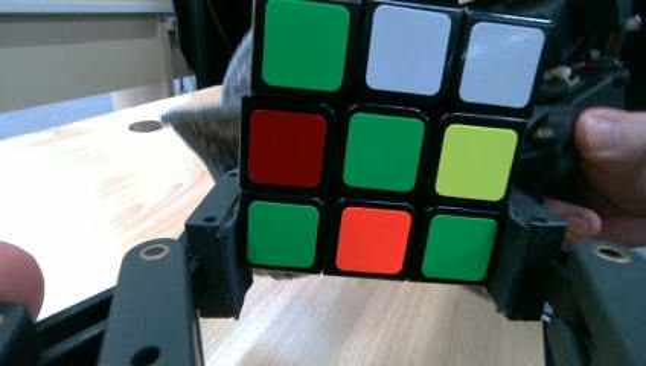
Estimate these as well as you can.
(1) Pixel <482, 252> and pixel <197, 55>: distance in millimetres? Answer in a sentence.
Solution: I'd say 1582 mm.
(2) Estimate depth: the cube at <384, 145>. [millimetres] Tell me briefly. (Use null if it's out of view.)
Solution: Around 74 mm.
